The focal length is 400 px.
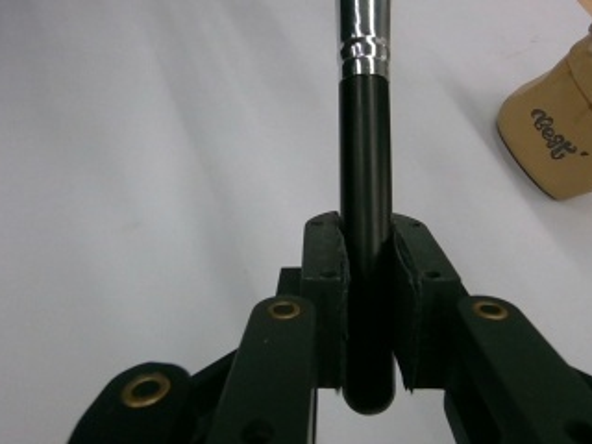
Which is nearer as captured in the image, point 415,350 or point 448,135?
point 415,350

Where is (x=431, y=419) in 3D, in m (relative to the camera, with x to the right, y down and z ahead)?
(0.059, 0.086, 0.170)

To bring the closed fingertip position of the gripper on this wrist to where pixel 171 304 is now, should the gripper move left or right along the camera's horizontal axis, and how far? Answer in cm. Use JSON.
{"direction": "left", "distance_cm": 6.9}

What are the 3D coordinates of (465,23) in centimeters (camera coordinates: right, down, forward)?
(13.4, -15.7, 30.6)

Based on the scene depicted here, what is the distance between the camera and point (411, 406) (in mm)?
171

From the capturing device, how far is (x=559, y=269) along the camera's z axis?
8.64 inches

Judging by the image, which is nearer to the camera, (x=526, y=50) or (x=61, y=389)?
(x=61, y=389)

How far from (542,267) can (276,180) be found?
15.8cm

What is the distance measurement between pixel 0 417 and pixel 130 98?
0.146 m

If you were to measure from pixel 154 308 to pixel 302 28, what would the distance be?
0.645ft

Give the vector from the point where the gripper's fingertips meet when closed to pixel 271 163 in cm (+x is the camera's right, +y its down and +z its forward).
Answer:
(-3.0, -3.7, 10.0)

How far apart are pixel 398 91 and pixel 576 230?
0.463 feet

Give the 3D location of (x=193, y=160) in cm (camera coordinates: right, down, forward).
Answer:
(-5.0, -3.1, 20.3)

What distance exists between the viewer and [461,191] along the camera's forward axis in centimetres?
23.0

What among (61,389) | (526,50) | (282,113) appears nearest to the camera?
(61,389)

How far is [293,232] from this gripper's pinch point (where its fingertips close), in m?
0.087

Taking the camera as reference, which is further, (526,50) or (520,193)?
(526,50)

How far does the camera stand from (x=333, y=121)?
23.3cm

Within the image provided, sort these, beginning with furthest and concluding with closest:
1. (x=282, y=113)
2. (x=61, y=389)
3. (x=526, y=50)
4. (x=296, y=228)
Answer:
(x=526, y=50) > (x=282, y=113) > (x=296, y=228) > (x=61, y=389)

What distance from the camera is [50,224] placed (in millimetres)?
175

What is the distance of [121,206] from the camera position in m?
0.185

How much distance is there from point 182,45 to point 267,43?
0.165ft

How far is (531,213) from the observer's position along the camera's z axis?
0.234 meters

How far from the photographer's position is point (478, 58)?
29.0 centimetres

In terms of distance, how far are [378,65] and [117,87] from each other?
0.575ft

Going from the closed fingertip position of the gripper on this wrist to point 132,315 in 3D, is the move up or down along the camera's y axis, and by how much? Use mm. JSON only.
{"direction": "down", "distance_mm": 31}

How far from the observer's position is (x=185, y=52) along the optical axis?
0.761 feet
